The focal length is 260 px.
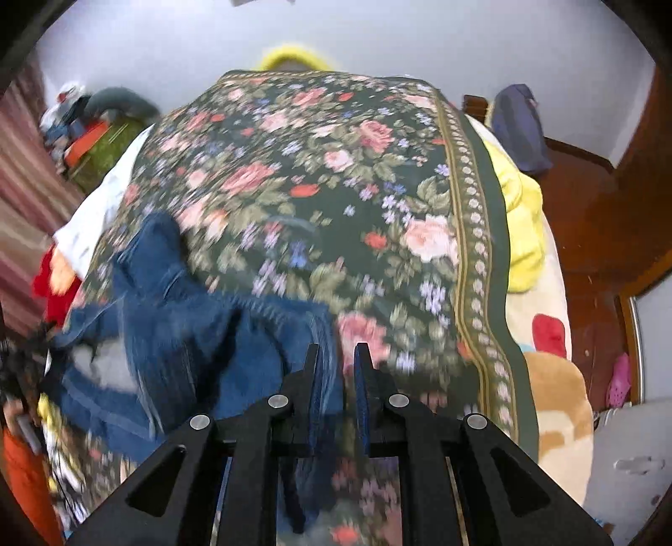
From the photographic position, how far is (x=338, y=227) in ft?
0.76

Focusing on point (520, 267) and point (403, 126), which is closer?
point (520, 267)

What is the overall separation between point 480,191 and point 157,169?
0.58 metres

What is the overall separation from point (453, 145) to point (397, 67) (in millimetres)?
1014

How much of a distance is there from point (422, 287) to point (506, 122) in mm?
1239

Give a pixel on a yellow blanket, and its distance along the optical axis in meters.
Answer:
(521, 227), 0.235 meters

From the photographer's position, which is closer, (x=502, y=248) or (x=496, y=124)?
(x=502, y=248)

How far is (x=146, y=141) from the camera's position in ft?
1.55

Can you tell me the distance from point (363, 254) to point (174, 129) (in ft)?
1.91

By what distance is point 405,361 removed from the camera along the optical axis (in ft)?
0.56

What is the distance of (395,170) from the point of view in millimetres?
283

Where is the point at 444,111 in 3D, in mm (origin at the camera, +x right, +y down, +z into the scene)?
(175, -285, 332)

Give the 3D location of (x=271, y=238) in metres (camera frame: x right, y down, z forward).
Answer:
(-0.059, -0.040, 0.220)

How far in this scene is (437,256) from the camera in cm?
23.0

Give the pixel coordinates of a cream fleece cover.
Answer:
(555, 403)

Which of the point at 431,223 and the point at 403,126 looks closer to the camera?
the point at 431,223

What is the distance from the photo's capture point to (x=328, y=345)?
0.545 feet

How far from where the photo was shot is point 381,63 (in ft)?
2.82

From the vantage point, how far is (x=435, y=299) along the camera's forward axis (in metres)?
0.22

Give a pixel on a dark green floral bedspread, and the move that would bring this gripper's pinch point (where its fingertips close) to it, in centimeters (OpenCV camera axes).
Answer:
(336,202), offset (-0.3, -11.7, 11.8)
